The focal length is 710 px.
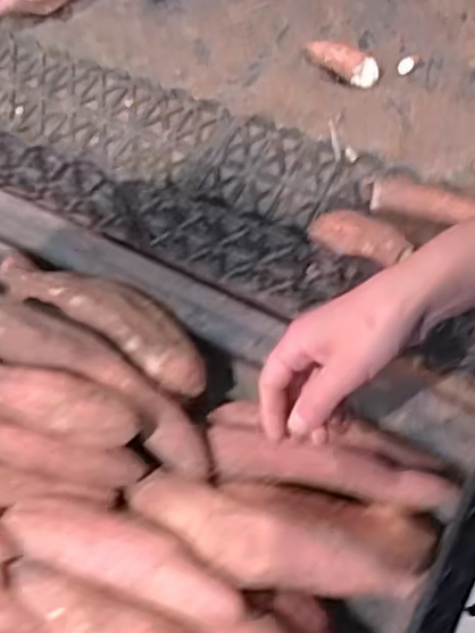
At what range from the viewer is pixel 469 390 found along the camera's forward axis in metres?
0.622

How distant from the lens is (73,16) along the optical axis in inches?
35.30

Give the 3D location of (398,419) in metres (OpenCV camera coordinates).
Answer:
(0.136, 0.086, 0.591)

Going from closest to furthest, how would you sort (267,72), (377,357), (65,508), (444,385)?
(377,357) → (65,508) → (444,385) → (267,72)

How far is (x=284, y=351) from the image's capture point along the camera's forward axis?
1.528 ft

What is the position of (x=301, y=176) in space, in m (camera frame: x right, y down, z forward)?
(0.070, -0.150, 0.753)

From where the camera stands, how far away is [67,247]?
69.8cm

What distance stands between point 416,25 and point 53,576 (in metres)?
0.696

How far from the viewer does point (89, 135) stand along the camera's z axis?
0.809m

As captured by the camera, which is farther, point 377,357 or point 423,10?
point 423,10

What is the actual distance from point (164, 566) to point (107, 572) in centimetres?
4.0

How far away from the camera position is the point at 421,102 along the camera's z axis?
780 millimetres

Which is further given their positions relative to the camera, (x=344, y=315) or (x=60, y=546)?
(x=60, y=546)

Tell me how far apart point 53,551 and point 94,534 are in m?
0.030

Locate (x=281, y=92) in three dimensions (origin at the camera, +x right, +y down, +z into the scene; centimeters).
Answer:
(5.2, -25.6, 80.5)

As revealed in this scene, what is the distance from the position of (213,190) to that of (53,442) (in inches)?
12.93

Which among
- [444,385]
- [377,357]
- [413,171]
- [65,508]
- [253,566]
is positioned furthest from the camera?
[413,171]

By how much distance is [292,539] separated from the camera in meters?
0.476

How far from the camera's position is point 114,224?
731 millimetres

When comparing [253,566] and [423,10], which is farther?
[423,10]

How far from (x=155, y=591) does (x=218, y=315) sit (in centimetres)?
25.6

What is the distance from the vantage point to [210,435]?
57.8 cm

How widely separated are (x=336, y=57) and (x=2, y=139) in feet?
1.212
